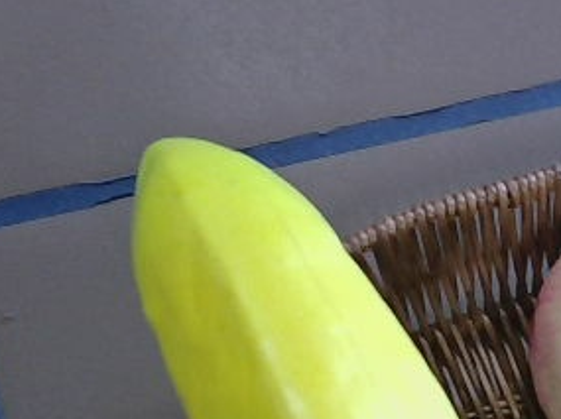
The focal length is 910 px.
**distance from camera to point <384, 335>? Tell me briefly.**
160 mm or so.

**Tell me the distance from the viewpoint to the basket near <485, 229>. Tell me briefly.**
289 mm or so.

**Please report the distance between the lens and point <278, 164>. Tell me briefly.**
Depth: 338 mm.

